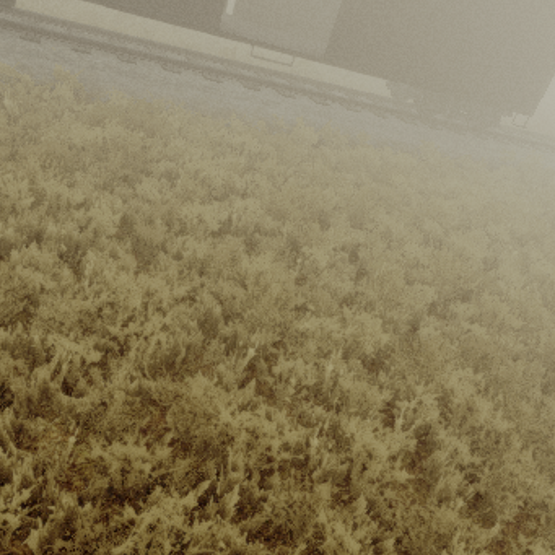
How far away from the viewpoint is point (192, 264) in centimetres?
641

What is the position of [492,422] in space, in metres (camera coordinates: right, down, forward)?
(2.14, 1.43, 5.27)

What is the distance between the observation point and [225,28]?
1172 cm

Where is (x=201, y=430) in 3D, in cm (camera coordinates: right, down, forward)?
(-60, 119, 414)

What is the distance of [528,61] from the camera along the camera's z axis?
1494 cm

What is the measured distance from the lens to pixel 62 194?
6298mm

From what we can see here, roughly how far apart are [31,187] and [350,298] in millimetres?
4322

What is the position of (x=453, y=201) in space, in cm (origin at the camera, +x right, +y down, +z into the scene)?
(367, -162, 1082)

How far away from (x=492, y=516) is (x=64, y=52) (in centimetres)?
1110

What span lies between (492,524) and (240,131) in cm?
811

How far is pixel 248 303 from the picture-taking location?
5553mm

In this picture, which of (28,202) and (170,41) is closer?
(28,202)

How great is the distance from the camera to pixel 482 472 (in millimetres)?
4814

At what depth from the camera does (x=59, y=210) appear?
6327 millimetres

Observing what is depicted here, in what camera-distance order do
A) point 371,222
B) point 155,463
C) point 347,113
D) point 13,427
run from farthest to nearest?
point 347,113, point 371,222, point 13,427, point 155,463

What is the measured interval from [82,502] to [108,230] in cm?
323

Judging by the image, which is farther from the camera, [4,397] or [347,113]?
[347,113]

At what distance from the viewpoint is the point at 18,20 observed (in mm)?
11821

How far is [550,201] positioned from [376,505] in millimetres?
11444

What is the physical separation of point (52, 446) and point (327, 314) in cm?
336

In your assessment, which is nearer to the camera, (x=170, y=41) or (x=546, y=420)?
(x=546, y=420)

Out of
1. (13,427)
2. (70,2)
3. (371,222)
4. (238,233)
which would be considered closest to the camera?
(13,427)

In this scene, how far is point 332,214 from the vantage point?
28.5ft
